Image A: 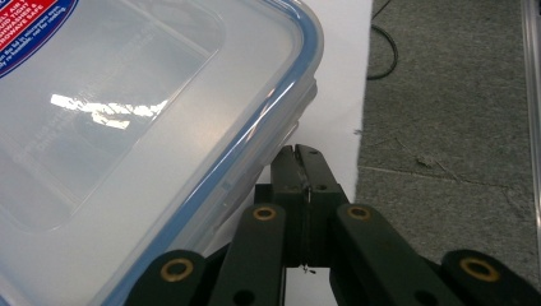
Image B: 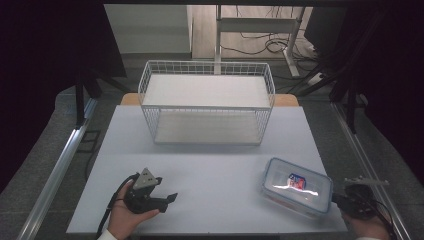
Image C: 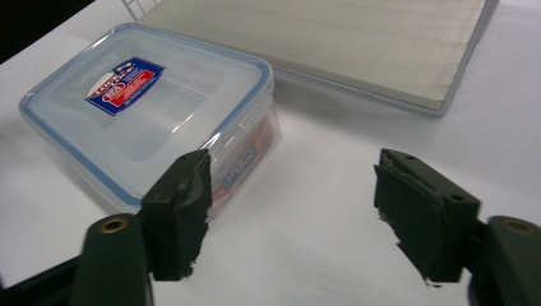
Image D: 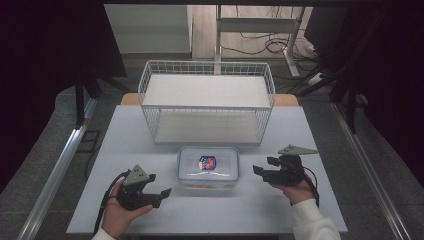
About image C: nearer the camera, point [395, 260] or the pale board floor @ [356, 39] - Point [395, 260].
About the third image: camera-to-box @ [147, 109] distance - 18.7 cm.
